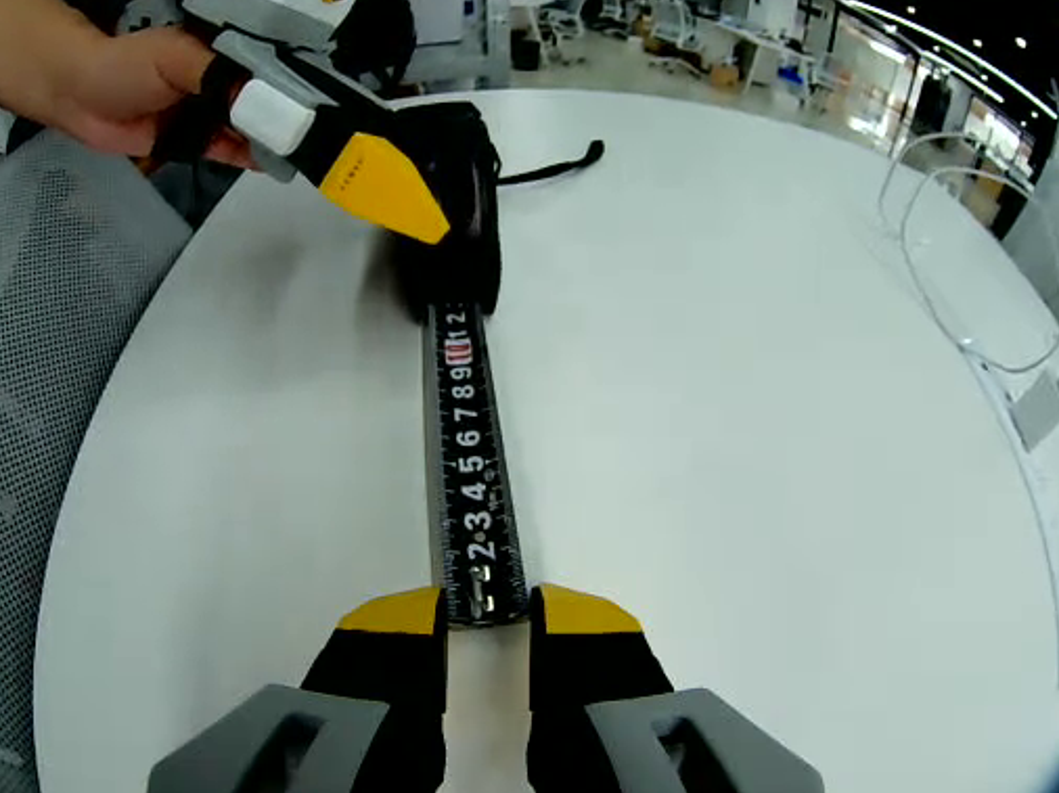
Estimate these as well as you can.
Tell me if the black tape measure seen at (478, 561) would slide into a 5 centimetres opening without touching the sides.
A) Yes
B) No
A
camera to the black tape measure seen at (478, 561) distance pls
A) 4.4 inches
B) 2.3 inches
A
